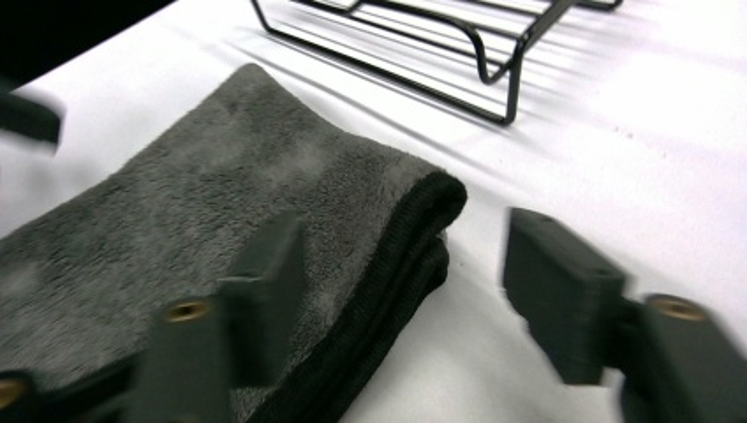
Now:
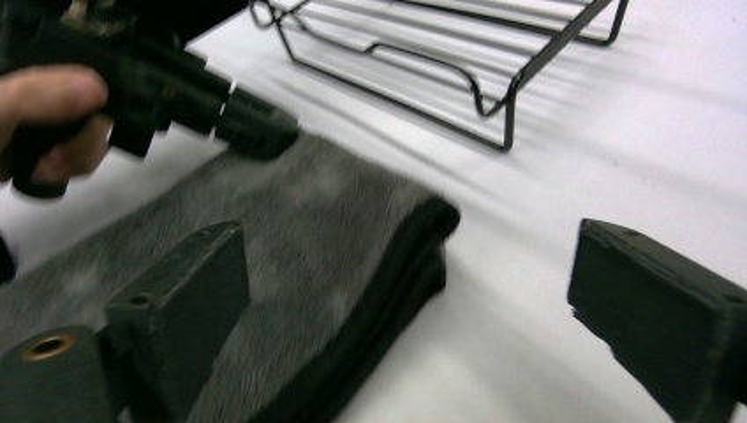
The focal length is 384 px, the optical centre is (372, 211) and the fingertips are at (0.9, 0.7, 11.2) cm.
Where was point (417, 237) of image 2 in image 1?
[418, 219]
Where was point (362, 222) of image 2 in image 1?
[351, 204]
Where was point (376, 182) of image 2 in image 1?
[365, 159]
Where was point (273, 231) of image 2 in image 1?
[247, 216]
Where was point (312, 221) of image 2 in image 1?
[292, 203]
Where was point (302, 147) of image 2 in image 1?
[277, 121]
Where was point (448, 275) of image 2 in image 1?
[450, 265]
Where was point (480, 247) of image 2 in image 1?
[484, 232]
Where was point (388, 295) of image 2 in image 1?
[384, 290]
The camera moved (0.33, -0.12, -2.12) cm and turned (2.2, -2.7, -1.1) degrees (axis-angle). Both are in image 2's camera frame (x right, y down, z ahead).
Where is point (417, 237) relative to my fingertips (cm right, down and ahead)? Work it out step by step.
Same point in image 1: (418, 219)
Lens distortion: small
Without the rotation = (418, 219) rotated by (-2.2, 2.7, 1.1) degrees = (436, 235)
Shift in x = 436 - 417 = 19 px
Pixels from centre = 436 - 372 = 64 px
Depth = (focal length * move right - pixels from centre * move ahead) / shift = (384 * 0.33 - 64 * (-2.12)) / 19 = (126.72 - (-135.68)) / 19 = 262.4 / 19 = 13.8 cm
Right of the camera = (x - centre x) * depth / focal length = (417 - 372) * 13.8 / 384 = 1.6 cm
Down from the camera = (y - centre y) * depth / focal length = (237 - 211) * 13.8 / 384 = 0.9 cm
Offset = (right, down, depth) - fingertips = (1.6, 0.9, 13.8) - (0.9, 0.7, 11.2) = (0.7, 0.2, 2.6) cm
Between the fingers? no
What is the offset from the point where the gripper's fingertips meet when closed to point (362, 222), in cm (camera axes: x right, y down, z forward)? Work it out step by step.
Same point in image 1: (351, 204)
Lens distortion: small
Without the rotation = (351, 204) rotated by (-2.2, 2.7, 1.1) degrees = (369, 219)
Shift in x = 369 - 362 = 7 px, too small to triangulate
Depth ≈ 16.5 cm
Right of the camera = (x - centre x) * depth / focal length = (362 - 372) * 16.5 / 384 = -0.4 cm
Down from the camera = (y - centre y) * depth / focal length = (222 - 211) * 16.5 / 384 = 0.5 cm
Offset = (right, down, depth) - fingertips = (-0.4, 0.5, 16.5) - (0.9, 0.7, 11.2) = (-1.3, -0.2, 5.3) cm
Between the fingers? no
